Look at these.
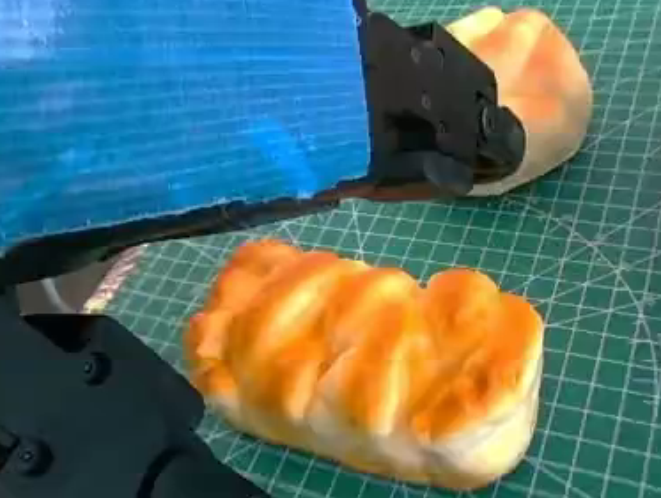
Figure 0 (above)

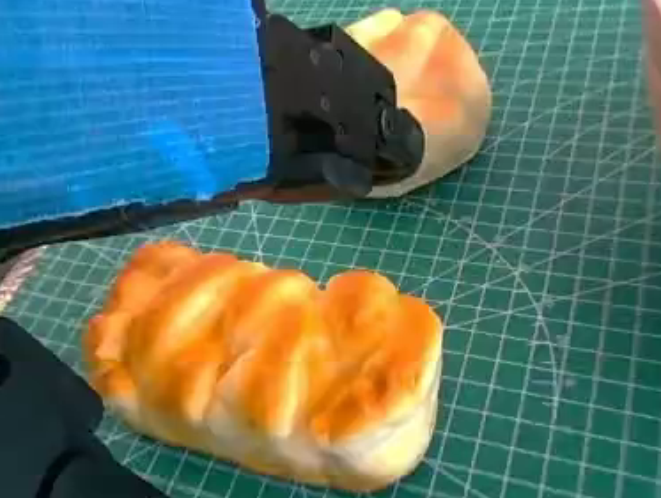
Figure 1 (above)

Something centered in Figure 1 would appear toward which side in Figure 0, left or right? right
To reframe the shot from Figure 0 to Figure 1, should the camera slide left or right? right
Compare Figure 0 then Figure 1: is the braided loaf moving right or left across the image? left
